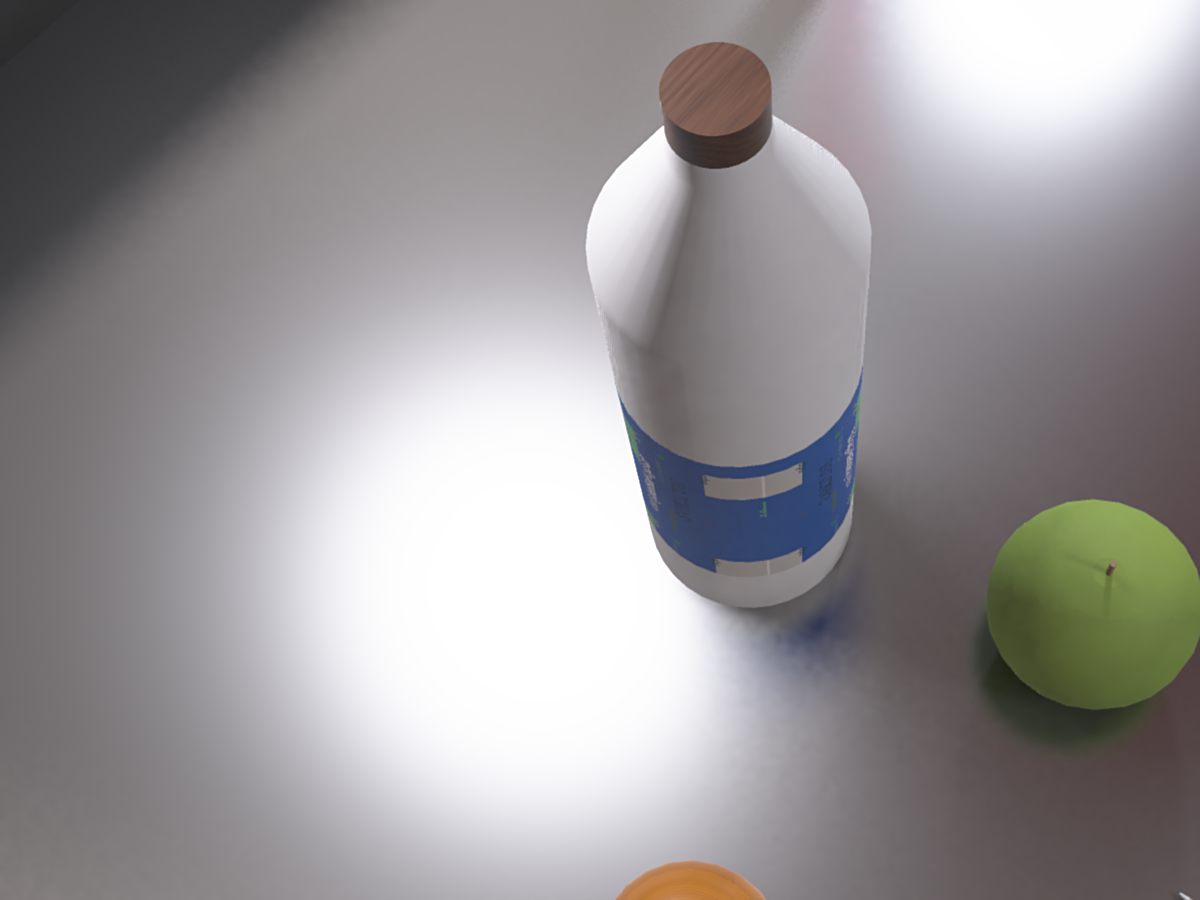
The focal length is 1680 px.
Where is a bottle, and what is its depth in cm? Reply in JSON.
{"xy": [736, 331], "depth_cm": 49.2}
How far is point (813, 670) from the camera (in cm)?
69.9
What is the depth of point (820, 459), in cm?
59.0
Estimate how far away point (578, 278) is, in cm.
78.5
